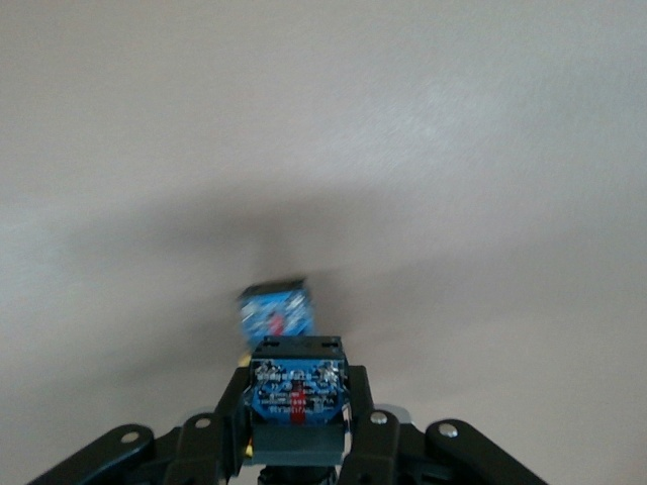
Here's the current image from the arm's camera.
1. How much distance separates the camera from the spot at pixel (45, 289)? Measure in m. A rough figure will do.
approx. 0.22 meters
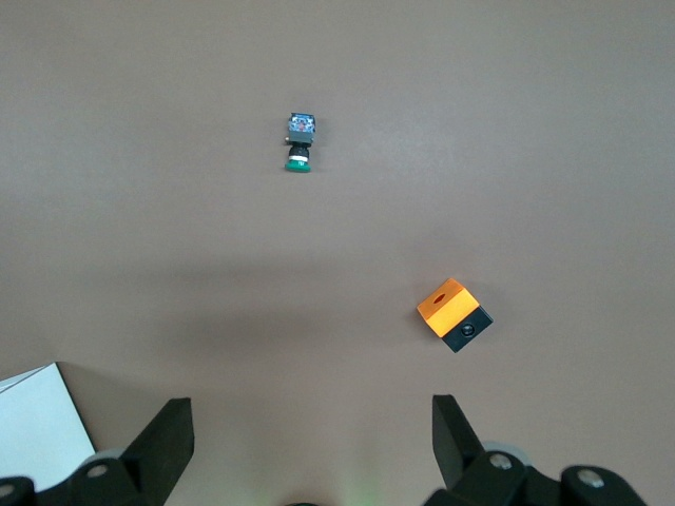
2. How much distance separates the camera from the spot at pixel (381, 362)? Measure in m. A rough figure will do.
approx. 0.66 meters
